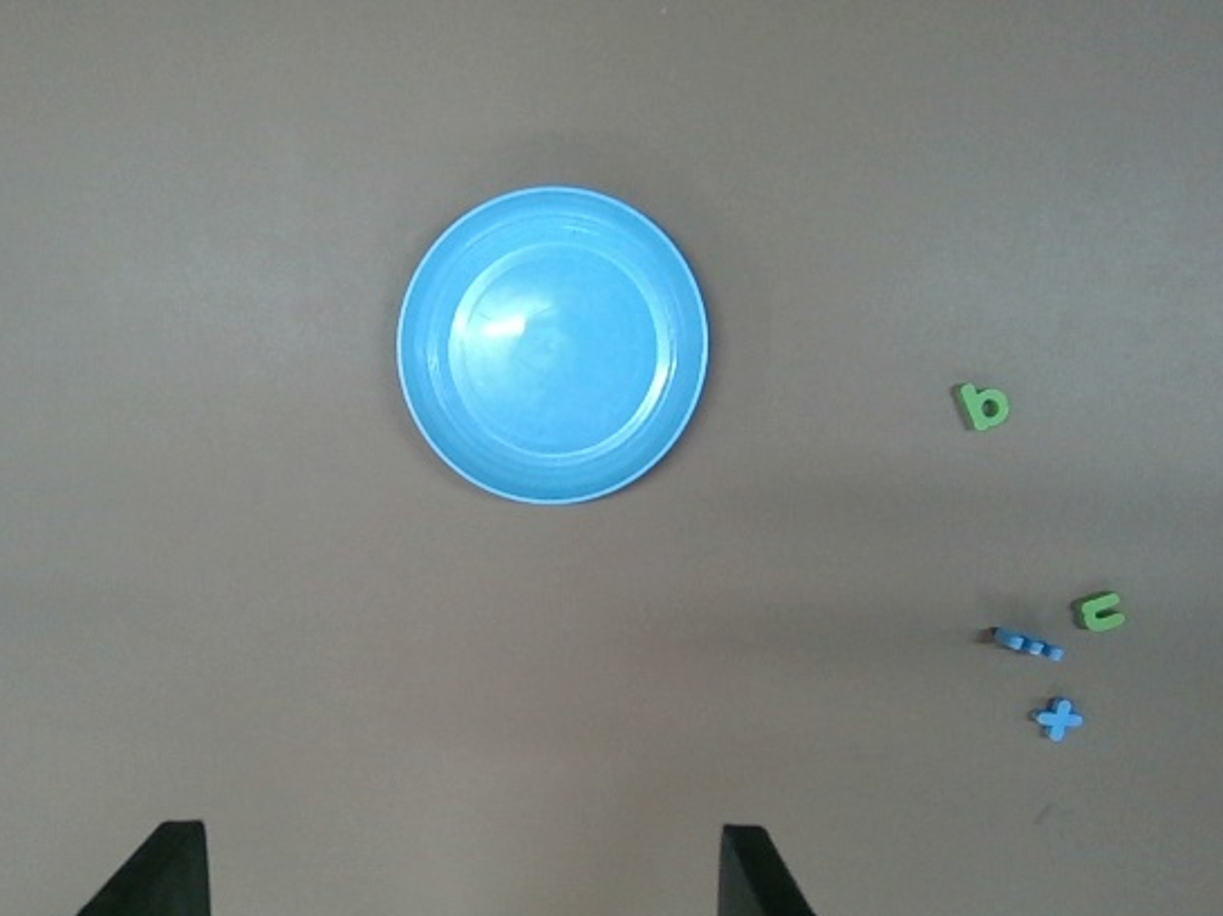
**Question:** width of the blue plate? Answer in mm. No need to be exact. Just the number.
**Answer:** 197

